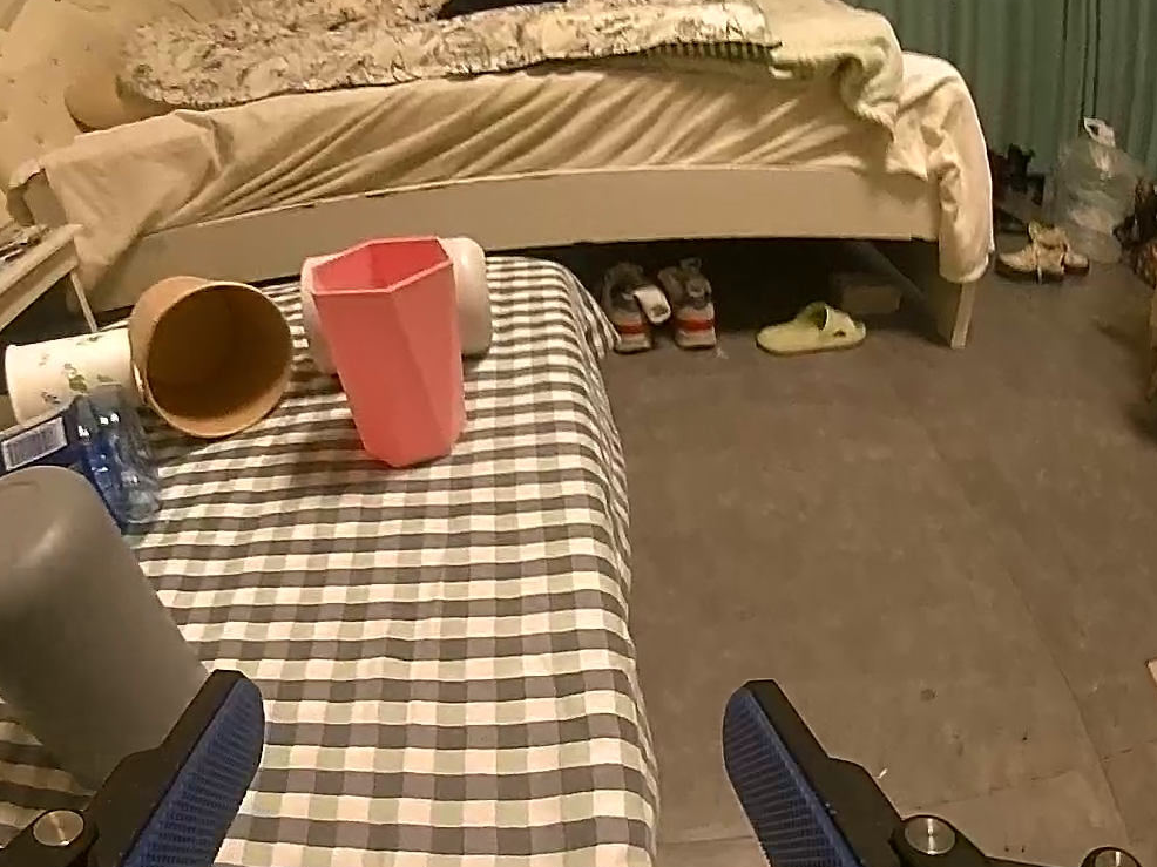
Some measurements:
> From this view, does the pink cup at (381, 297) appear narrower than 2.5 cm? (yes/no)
no
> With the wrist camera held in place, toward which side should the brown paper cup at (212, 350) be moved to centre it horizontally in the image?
right
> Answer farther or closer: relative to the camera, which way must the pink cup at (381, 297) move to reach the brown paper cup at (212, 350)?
farther
